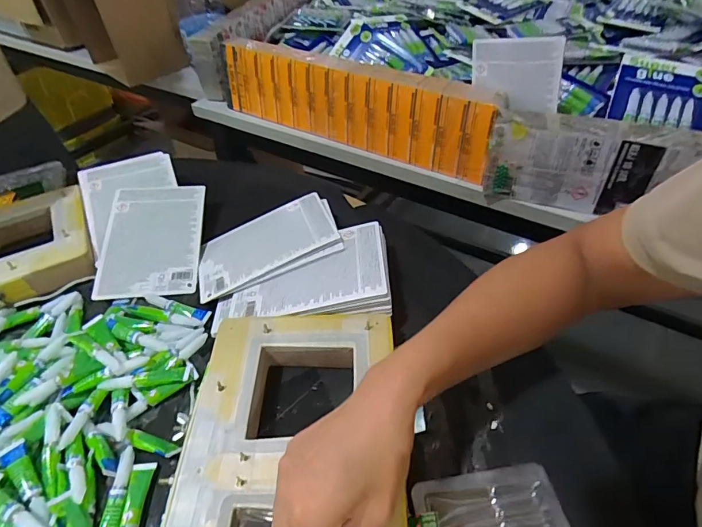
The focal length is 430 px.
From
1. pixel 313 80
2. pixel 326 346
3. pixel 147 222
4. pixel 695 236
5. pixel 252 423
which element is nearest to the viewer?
pixel 695 236

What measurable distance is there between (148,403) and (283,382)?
0.124 meters

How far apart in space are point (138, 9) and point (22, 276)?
68.4cm

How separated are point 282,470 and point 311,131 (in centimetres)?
60.2

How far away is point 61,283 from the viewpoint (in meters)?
0.513

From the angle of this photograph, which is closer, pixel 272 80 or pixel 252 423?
pixel 252 423

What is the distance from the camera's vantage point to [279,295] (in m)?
0.455

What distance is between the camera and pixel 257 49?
0.728 metres

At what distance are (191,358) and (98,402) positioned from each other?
0.284ft

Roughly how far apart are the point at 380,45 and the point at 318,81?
0.422 ft

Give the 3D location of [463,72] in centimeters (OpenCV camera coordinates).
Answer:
(17.6, -29.9, 67.5)

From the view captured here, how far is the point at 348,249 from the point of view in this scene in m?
0.474

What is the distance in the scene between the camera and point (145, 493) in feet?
1.138

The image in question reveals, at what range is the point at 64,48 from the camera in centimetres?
110.2

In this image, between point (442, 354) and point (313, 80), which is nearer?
point (442, 354)

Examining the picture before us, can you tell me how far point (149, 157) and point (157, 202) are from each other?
0.092 m

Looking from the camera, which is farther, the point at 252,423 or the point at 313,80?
the point at 313,80

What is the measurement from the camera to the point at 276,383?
0.416 m

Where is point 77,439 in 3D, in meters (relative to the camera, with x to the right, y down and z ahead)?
(-0.236, 0.151, 0.372)

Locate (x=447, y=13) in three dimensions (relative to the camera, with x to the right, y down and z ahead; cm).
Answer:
(19.1, -49.7, 85.9)

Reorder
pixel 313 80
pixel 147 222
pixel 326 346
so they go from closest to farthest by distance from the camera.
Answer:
1. pixel 326 346
2. pixel 147 222
3. pixel 313 80

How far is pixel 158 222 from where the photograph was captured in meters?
0.556

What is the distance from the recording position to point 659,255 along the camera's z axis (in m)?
0.282
